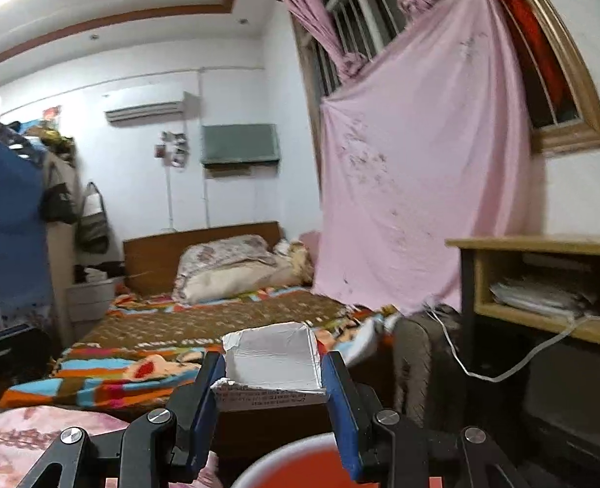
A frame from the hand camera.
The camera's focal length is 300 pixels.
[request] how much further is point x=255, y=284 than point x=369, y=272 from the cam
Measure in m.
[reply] 0.61 metres.
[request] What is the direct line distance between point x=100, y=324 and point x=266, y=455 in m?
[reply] 1.27 metres.
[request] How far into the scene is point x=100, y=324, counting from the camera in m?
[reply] 1.38 metres.
